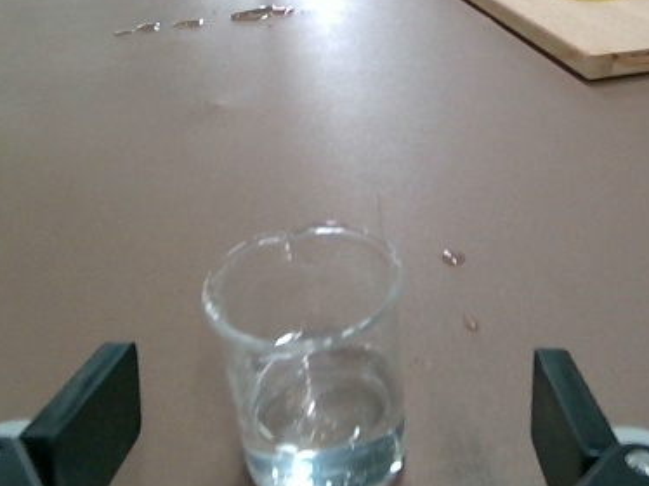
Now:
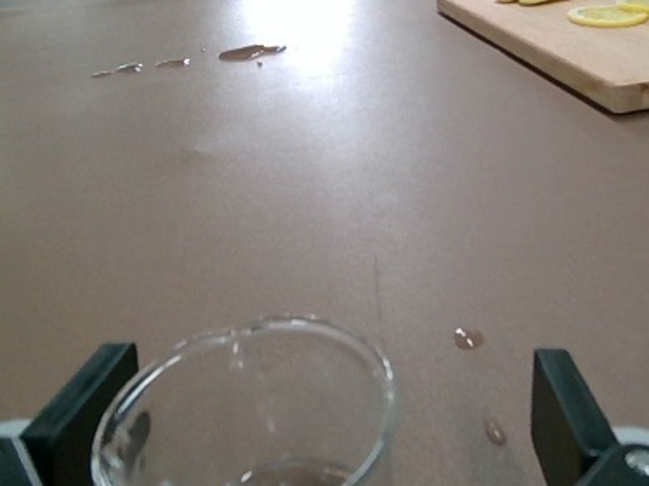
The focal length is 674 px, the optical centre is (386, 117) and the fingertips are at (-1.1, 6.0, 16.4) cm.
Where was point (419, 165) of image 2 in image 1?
[415, 121]
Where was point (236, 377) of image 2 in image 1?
[289, 267]
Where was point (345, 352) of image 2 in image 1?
[368, 249]
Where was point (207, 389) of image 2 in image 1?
[268, 279]
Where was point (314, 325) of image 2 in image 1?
[345, 230]
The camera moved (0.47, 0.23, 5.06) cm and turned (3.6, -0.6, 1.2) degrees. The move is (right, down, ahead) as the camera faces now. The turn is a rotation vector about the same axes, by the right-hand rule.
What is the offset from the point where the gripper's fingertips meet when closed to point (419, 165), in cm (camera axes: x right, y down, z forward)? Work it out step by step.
In image 1: (415, 121)
Lens distortion: small
Corrected for the turn = (415, 121) rotated by (-3.6, 0.6, -1.2) degrees = (423, 163)
Disparity in x = 423 - 419 = 4 px, too small to triangulate
Estimated depth ≈ 33.4 cm
Right of the camera = (x - centre x) · depth / focal length = (419 - 386) · 33.4 / 674 = 1.6 cm
Down from the camera = (y - centre y) · depth / focal length = (165 - 117) · 33.4 / 674 = 2.4 cm
Offset = (right, down, depth) - fingertips = (1.6, 2.4, 33.4) - (-1.1, 6.0, 16.4) = (2.7, -3.6, 17.0) cm
Would closing now pinch that exact spot? no
